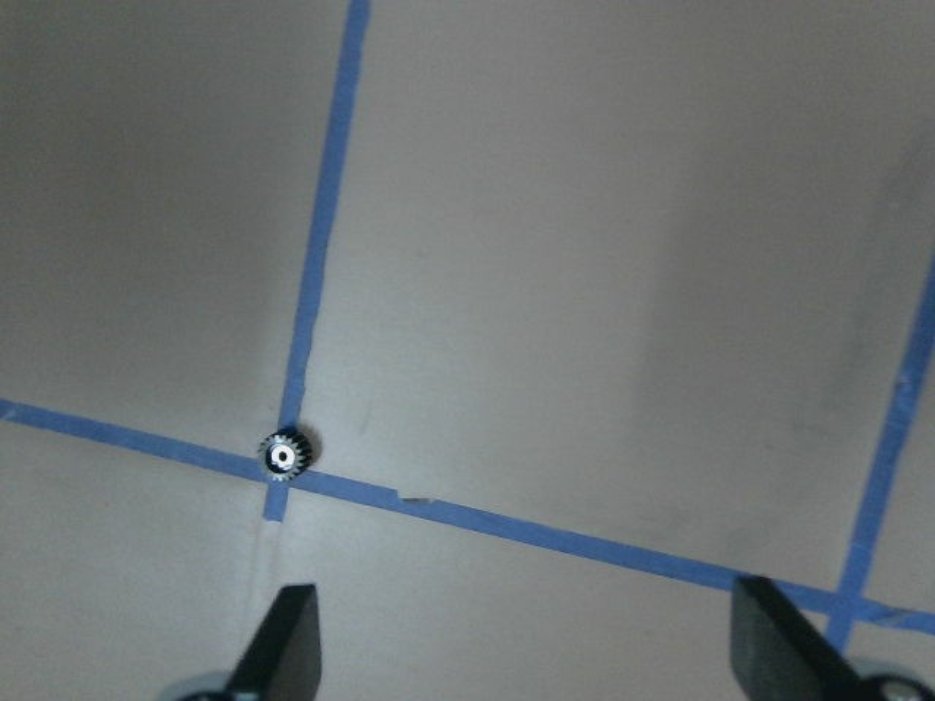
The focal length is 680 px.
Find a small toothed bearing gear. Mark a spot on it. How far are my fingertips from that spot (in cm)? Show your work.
Where the fingertips would meet: at (520, 595), depth ≈ 16.0 cm
Small toothed bearing gear: at (284, 449), depth ≈ 30.1 cm
Forward = object depth - fingertip depth = 30.1 - 16.0 = 14.1 cm
Right of the fingertips ≈ -9.4 cm
Down from the fingertips ≈ -1.4 cm
Total distance = √(forward² + right² + down²) = √(14.1² + (-9.4)² + (-1.4)²) = 17.0 cm
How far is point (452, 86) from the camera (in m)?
0.275
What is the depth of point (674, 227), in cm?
26.9
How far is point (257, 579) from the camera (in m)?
0.316
